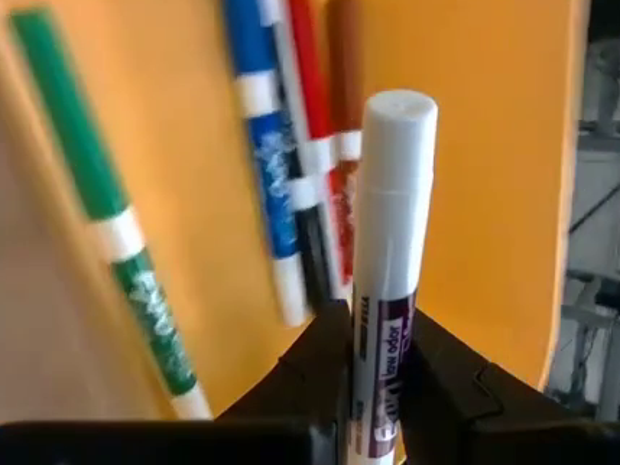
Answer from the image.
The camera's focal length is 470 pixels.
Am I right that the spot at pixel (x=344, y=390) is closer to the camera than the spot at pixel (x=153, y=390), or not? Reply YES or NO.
YES
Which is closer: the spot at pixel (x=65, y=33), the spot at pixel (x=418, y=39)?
The spot at pixel (x=65, y=33)
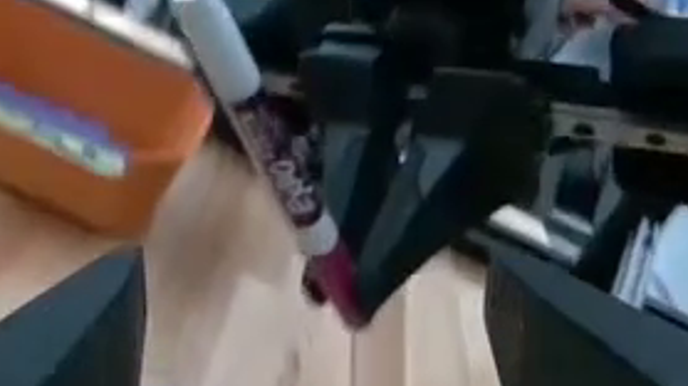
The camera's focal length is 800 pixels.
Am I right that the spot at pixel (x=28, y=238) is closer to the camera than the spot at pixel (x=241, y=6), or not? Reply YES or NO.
NO
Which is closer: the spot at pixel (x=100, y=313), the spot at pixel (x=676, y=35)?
The spot at pixel (x=100, y=313)
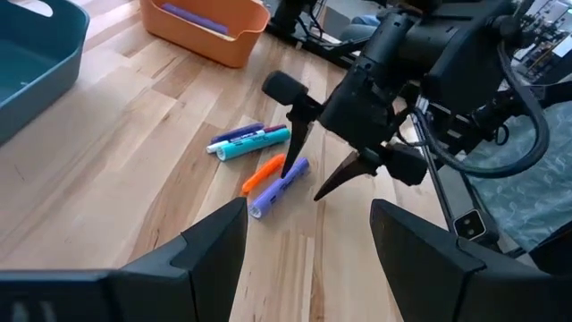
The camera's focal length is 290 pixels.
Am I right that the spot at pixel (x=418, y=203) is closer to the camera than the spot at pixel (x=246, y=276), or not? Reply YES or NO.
NO
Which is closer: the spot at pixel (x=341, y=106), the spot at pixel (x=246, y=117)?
The spot at pixel (x=341, y=106)
